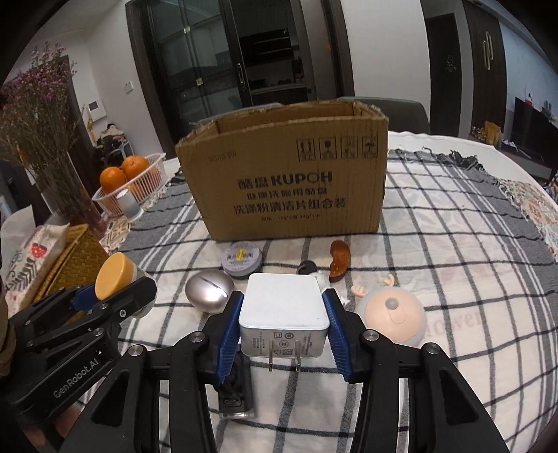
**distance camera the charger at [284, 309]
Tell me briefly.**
The depth of the charger at [284, 309] is 10.3 cm.

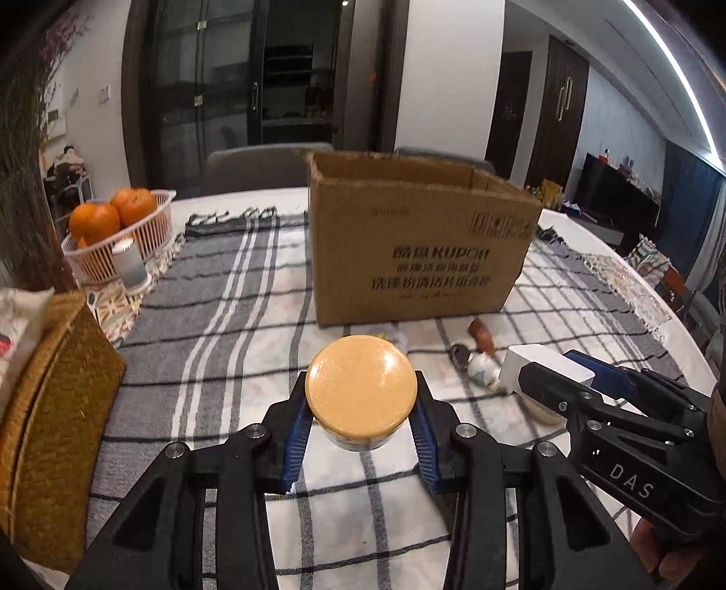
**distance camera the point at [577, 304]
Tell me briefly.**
The depth of the point at [577, 304] is 36.5 cm.

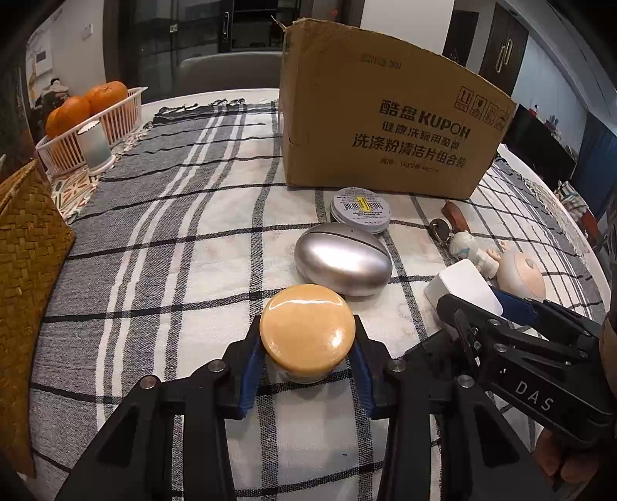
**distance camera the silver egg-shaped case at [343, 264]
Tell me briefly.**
The depth of the silver egg-shaped case at [343, 264] is 13.4 cm.

